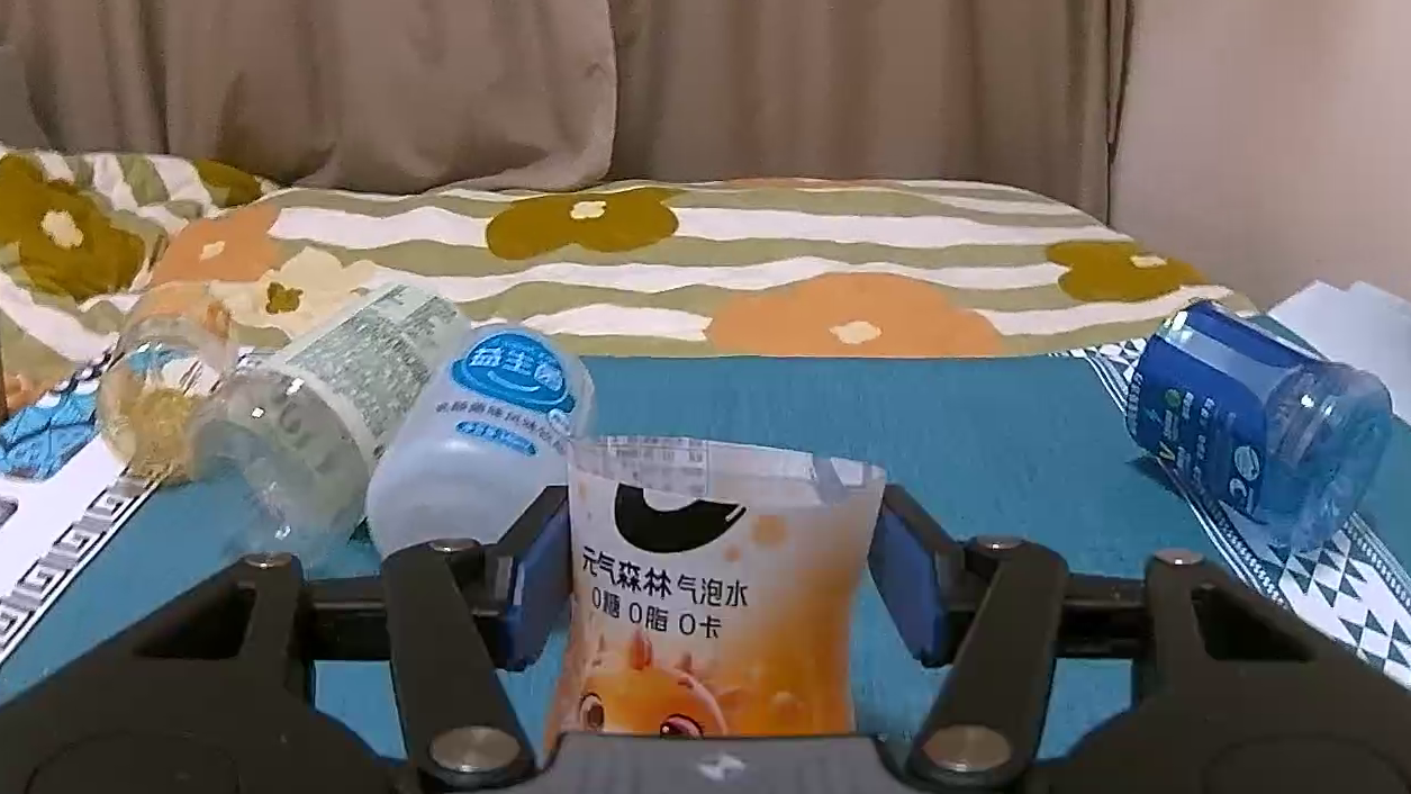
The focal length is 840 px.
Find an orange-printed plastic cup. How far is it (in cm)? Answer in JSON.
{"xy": [720, 561], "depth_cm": 10.9}
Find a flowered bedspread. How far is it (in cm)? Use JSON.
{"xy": [751, 268], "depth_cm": 98.9}
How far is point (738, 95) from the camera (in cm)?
144.4
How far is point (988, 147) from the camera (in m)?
1.481
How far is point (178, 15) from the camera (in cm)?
128.9
